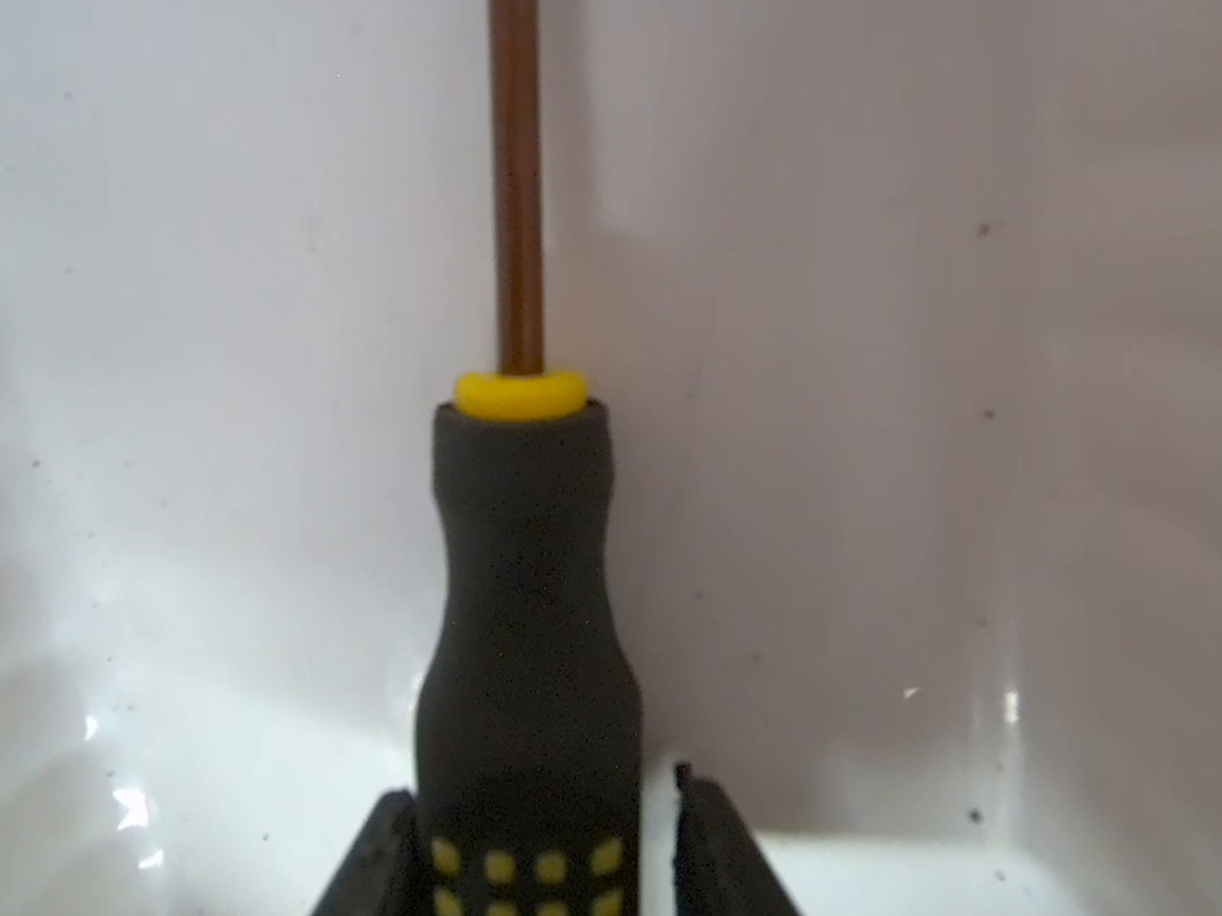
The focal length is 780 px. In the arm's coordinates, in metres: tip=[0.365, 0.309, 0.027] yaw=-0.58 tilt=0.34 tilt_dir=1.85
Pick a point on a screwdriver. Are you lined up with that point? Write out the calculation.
Screwdriver: pixel (529, 696)
Going straight down, the gripper lands at: (532, 862)
Offset right in the picture ≈ 0.002 m
Offset up in the picture ≈ 0.028 m
Picture right, in the arm's axes = (cos(yaw), sin(yaw)) = (cos(-0.58), sin(-0.58)) = (0.836, -0.548)
Picture up, in the arm's axes = (-sin(yaw), cos(yaw)) = (0.548, 0.836)
Move = offset right × picture right + offset up × picture up = 0.002 × (0.836, -0.548) + 0.028 × (0.548, 0.836) = (0.017, 0.022) m
Target = tip + move = (0.365, 0.309) + (0.017, 0.022) = (0.382, 0.331) m
Length of the move = √(0.017² + 0.022²) = 0.028 m
Lined up (within 0.02 m)? 0.028 ≥ 0.02, so no
